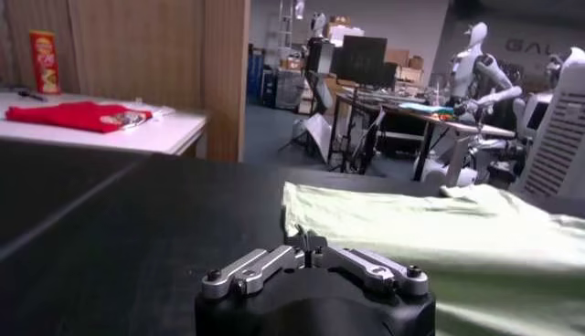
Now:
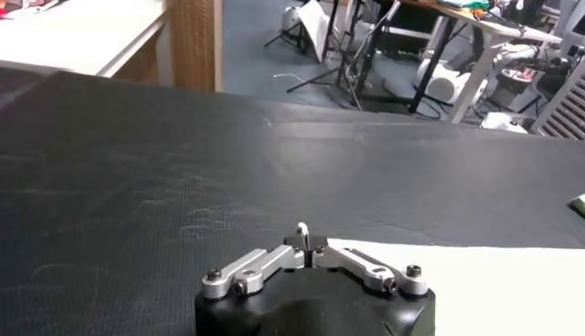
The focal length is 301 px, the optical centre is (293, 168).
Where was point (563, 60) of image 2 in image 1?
[518, 148]
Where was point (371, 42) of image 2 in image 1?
[365, 143]
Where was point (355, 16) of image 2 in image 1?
[350, 124]
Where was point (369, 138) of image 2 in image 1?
[334, 185]
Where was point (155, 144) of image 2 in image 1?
[211, 185]
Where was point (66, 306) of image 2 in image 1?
[181, 233]
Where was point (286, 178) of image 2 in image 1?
[281, 200]
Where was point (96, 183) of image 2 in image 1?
[184, 198]
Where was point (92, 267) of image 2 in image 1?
[189, 224]
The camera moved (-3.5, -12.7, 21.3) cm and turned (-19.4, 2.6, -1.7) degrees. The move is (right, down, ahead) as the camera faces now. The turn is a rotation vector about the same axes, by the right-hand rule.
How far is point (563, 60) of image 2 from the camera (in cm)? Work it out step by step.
In image 1: (518, 148)
Lens distortion: small
Corrected for the turn = (518, 148) rotated by (19.4, -2.6, 1.7) degrees = (516, 49)
Disparity in x = 516 - 563 = -47 px
Pixels from centre = 516 - 293 = 223 px
Depth = (focal length * move right - pixels from centre * move ahead) / disparity = (301 * (-3.5) - 223 * 21.3) / (-47) = (-1053.5 - 4749.9) / (-47) = -5803.4 / (-47) = 123.5 cm
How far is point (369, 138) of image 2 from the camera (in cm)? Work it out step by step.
In image 1: (334, 185)
Lens distortion: small
Corrected for the turn = (334, 185) rotated by (19.4, -2.6, 1.7) degrees = (322, 82)
Disparity in y = 82 - 138 = -56 px
Pixels from centre = 82 - 168 = -86 px
Depth = (focal length * move down - pixels from centre * move ahead) / disparity = (301 * (-12.7) - (-86) * 21.3) / (-56) = (-3822.7 - (-1831.8)) / (-56) = -1990.9 / (-56) = 35.6 cm
